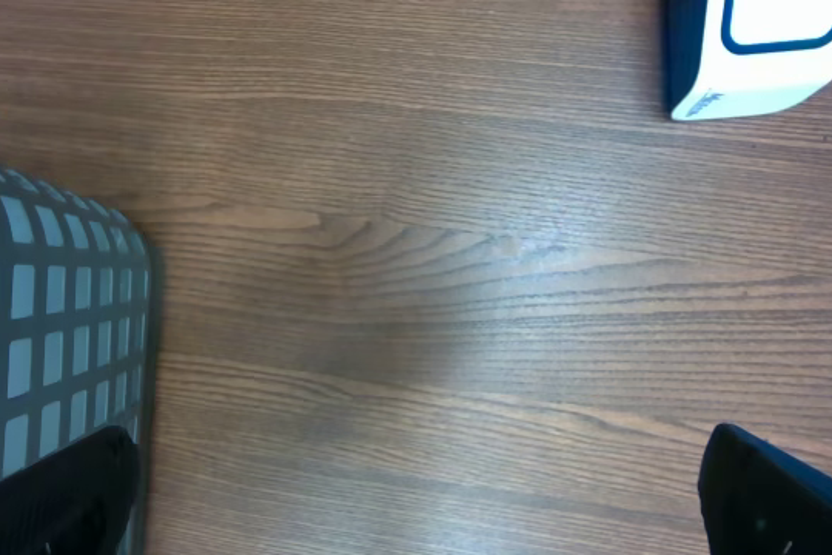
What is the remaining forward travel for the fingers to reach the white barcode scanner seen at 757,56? Still 26.5 centimeters.
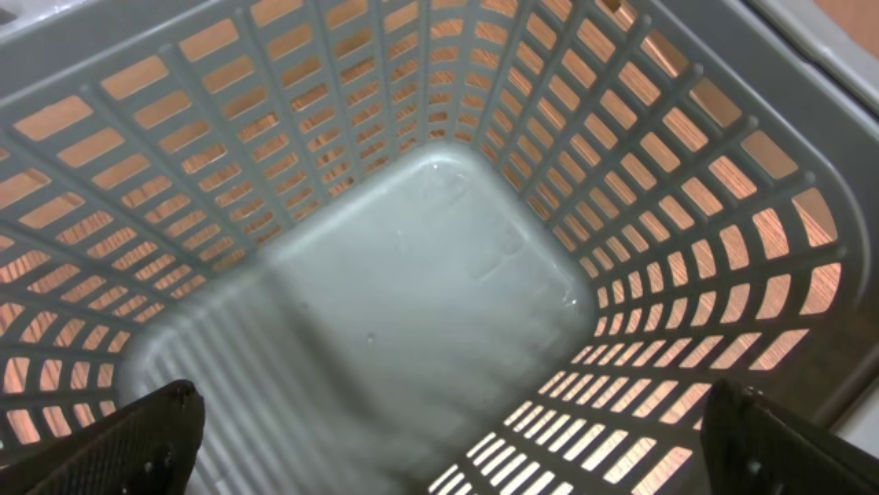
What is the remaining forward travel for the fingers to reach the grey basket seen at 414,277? Still 27.0 centimeters.
